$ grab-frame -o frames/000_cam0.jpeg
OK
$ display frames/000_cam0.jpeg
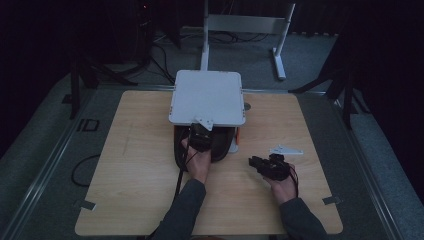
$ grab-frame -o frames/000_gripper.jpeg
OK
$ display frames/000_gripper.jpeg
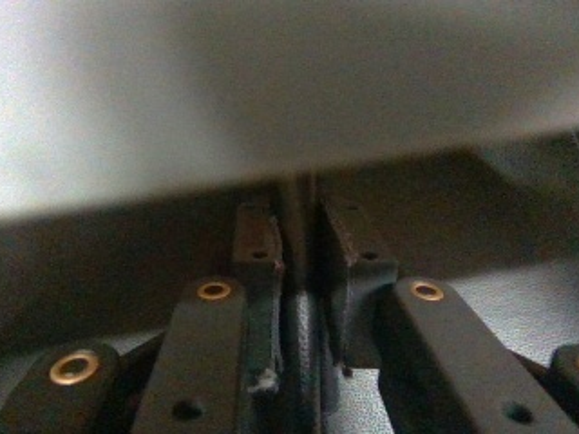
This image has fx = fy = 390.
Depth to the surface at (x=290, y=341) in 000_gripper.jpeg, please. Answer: Roughly 9.4 centimeters.
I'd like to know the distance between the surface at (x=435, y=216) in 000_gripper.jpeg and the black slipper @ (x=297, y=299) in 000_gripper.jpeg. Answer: Best guess: 9.3 centimeters.
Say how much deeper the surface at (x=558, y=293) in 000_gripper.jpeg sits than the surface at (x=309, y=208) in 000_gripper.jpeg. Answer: 4.4 centimeters farther.
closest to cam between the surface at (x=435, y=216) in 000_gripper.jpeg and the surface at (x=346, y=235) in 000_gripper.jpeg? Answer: The surface at (x=346, y=235) in 000_gripper.jpeg, it seems.
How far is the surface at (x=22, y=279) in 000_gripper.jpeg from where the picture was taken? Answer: Depth: 14.2 centimeters.
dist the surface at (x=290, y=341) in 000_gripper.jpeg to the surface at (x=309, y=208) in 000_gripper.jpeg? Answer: Roughly 4.1 centimeters in a straight line.
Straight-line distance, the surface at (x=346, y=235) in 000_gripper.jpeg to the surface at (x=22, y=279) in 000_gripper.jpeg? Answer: Just about 12.6 centimeters.
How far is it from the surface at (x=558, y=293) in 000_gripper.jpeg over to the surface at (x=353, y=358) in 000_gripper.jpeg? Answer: About 11.9 centimeters apart.
